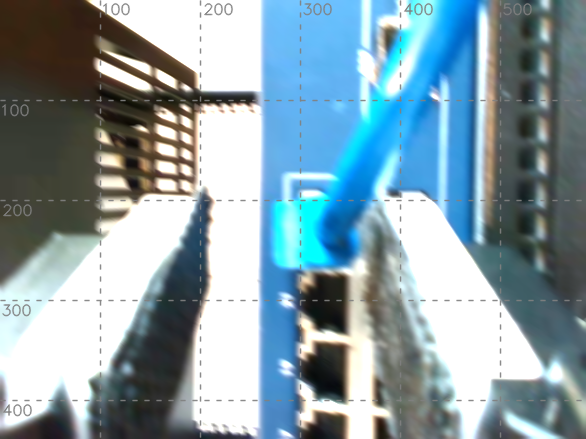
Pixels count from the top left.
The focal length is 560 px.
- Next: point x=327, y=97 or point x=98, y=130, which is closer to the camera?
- point x=327, y=97
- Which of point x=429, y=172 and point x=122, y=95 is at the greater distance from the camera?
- point x=122, y=95
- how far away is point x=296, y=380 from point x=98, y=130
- about 0.284 m
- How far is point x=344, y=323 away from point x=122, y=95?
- about 0.320 m
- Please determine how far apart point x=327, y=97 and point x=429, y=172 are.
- about 0.026 m
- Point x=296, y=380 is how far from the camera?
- about 0.118 m
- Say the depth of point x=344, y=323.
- about 0.117 m
